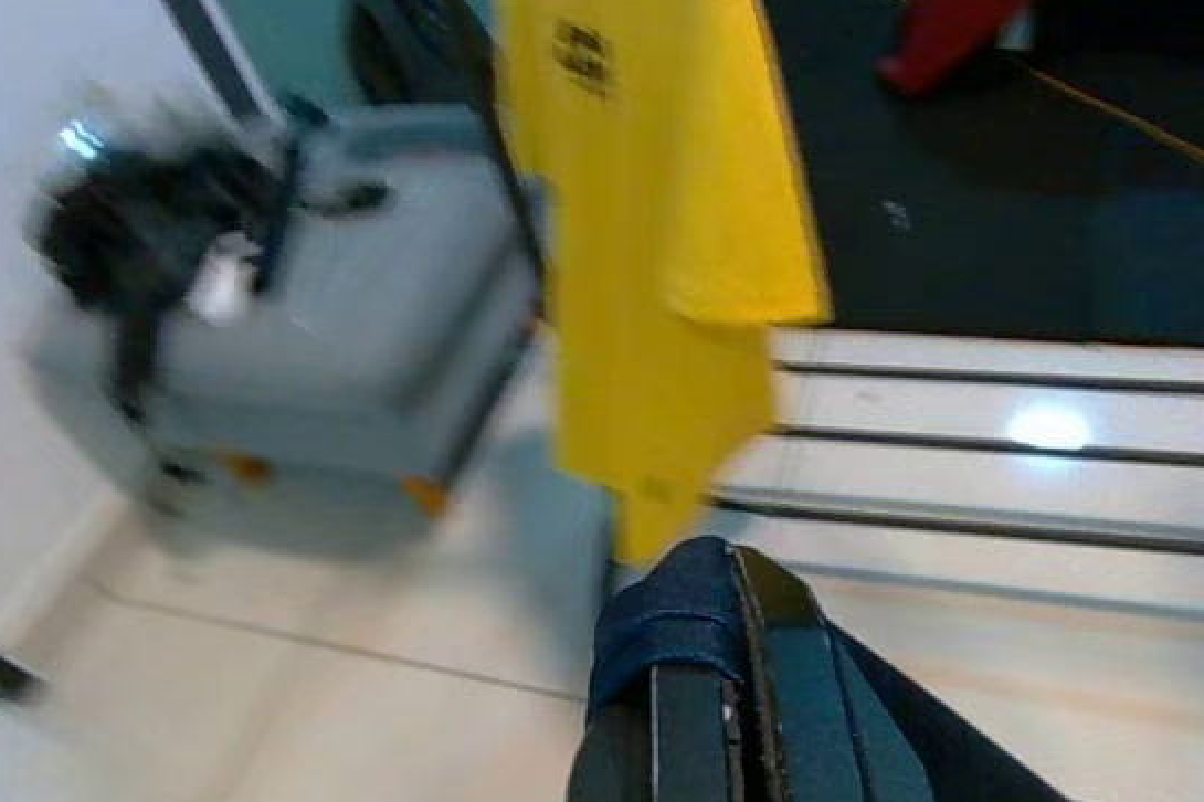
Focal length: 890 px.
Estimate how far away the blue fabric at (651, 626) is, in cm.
8.9
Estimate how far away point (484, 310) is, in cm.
104.1
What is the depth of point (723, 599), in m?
0.087
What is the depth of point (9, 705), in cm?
110.8
